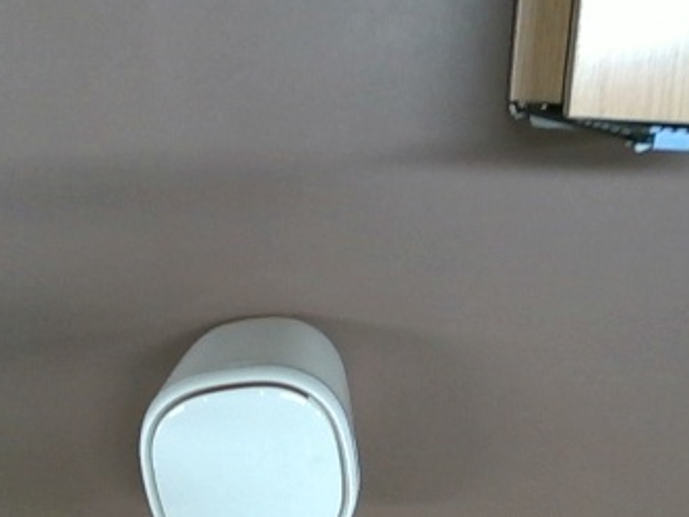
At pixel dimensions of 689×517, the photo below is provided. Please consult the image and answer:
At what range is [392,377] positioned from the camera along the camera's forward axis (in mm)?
621

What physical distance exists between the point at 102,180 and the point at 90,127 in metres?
0.040

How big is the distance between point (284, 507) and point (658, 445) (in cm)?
31.5

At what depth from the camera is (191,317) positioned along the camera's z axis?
0.609 metres

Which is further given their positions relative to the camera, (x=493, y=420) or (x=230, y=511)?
(x=493, y=420)

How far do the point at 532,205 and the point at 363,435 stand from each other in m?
0.222

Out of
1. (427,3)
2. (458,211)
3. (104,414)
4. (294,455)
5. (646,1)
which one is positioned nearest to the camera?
(646,1)

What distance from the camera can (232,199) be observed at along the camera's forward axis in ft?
1.924

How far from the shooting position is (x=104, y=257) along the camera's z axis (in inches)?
23.52

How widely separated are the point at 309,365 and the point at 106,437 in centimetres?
20.6

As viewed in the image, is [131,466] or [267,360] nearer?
[267,360]

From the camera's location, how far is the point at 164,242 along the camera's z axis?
59.5 centimetres

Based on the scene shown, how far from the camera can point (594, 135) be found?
575 millimetres

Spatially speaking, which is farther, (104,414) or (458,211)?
(104,414)

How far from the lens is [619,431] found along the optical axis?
0.631 meters

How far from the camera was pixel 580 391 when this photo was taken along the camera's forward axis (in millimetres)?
623

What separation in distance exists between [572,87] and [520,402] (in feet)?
0.946

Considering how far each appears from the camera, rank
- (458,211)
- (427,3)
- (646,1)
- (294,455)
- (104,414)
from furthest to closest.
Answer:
(104,414) → (458,211) → (427,3) → (294,455) → (646,1)

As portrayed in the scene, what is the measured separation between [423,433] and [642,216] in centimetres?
23.5

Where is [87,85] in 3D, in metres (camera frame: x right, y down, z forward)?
(-0.184, -0.124, 0.566)

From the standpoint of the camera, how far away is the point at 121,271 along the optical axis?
1.969 ft

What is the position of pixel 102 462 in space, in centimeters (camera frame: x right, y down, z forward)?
(-19.5, 16.4, 63.8)

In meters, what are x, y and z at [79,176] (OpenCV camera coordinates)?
(-0.195, -0.060, 0.583)
